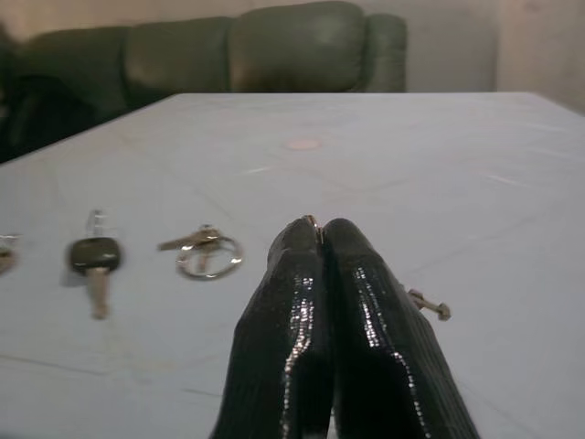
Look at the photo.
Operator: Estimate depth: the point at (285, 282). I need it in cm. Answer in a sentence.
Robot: Looking through the camera, the point at (285, 282) is about 6.7cm away.
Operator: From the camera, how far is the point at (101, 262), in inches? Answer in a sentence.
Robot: The z-distance from the camera to the point at (101, 262) is 9.5in.
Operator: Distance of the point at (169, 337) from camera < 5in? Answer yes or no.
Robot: no
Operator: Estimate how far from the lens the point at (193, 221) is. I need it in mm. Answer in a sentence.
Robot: From the lens, the point at (193, 221) is about 296mm away.
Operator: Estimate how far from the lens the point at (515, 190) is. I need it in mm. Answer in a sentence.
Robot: The distance from the camera to the point at (515, 190) is 311mm.
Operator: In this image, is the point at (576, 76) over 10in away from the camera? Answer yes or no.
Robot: yes
